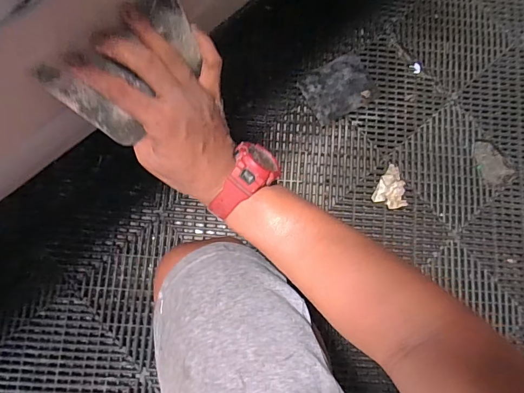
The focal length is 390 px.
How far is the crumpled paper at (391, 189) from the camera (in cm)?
74.8
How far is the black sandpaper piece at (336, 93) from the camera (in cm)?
78.7
